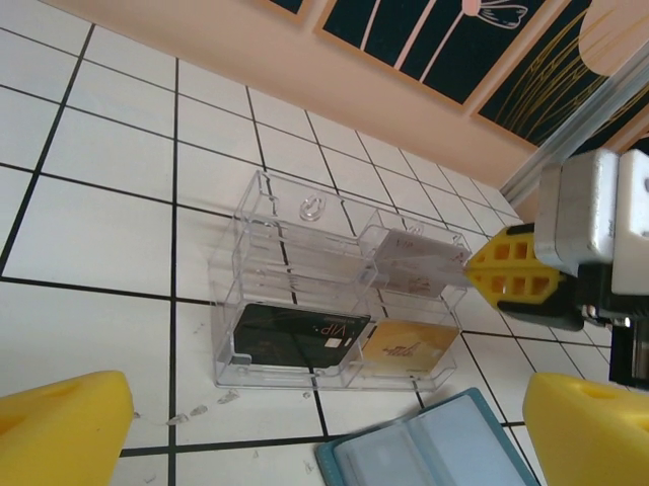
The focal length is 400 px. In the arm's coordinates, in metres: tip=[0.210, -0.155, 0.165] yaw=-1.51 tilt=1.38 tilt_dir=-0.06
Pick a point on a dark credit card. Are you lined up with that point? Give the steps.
Dark credit card: pixel (280, 336)
Where the gripper would land, going straight down: below the picture
Gap right in the picture: about 0.038 m
Gap up in the picture: about 0.116 m
Picture right, in the arm's axes = (cos(yaw), sin(yaw)) = (cos(-1.51), sin(-1.51)) = (0.061, -0.998)
Picture up, in the arm's axes = (-sin(yaw), cos(yaw)) = (0.998, 0.061)
Move = gap right * picture right + gap up * picture up = 0.038 * (0.061, -0.998) + 0.116 * (0.998, 0.061) = (0.118, -0.031) m
Goal = tip + move = (0.210, -0.155) + (0.118, -0.031) = (0.328, -0.186) m
Distance to move = sqrt(0.118^2 + (-0.031)^2) = 0.122 m
Lined up (within 0.02 m)? 0.122 >= 0.02, so no
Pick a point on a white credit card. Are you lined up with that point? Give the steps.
White credit card: pixel (416, 263)
Where the gripper would land, going straight down: below the picture
Gap right in the picture: about 0.131 m
Gap up in the picture: about 0.193 m
Picture right, in the arm's axes = (cos(yaw), sin(yaw)) = (cos(-1.51), sin(-1.51)) = (0.061, -0.998)
Picture up, in the arm's axes = (-sin(yaw), cos(yaw)) = (0.998, 0.061)
Move = gap right * picture right + gap up * picture up = 0.131 * (0.061, -0.998) + 0.193 * (0.998, 0.061) = (0.201, -0.119) m
Goal = tip + move = (0.210, -0.155) + (0.201, -0.119) = (0.411, -0.274) m
Distance to move = sqrt(0.201^2 + (-0.119)^2) = 0.234 m
Lined up (within 0.02 m)? 0.234 >= 0.02, so no
